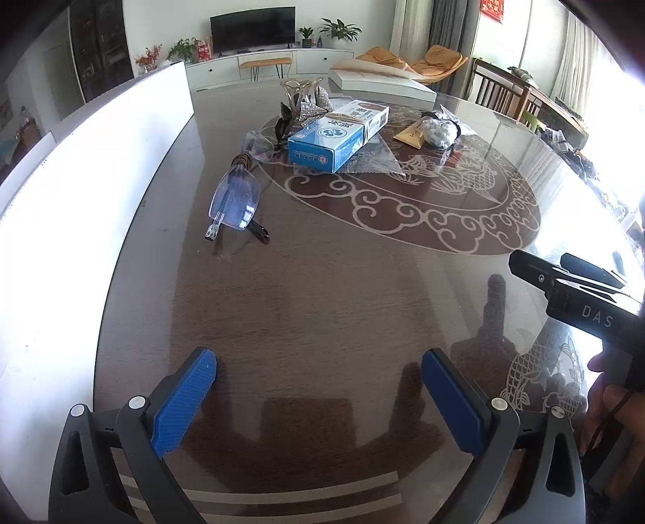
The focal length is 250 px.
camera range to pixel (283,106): 20.6 cm
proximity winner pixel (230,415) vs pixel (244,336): pixel (230,415)
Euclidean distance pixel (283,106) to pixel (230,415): 26.2 cm
